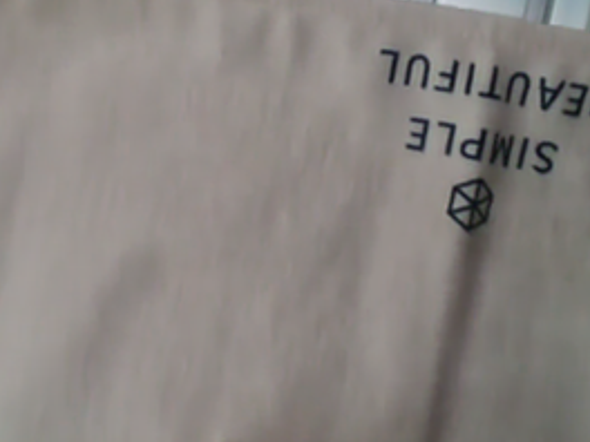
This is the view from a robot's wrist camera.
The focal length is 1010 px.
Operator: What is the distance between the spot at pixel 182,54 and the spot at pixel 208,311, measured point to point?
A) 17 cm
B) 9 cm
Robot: B) 9 cm
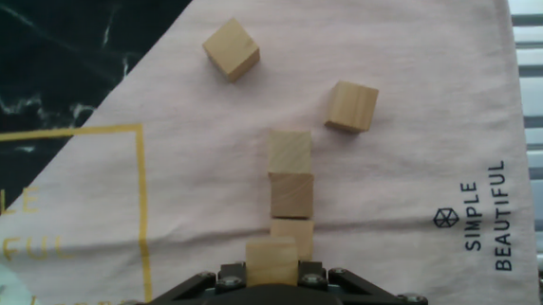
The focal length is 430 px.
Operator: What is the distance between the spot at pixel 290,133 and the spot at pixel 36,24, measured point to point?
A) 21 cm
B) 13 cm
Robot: A) 21 cm
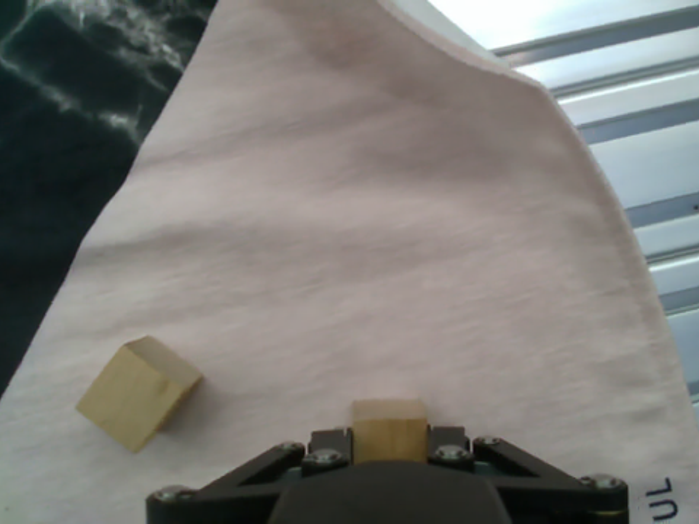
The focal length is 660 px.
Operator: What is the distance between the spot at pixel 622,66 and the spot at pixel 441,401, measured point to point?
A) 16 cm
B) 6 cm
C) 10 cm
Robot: A) 16 cm
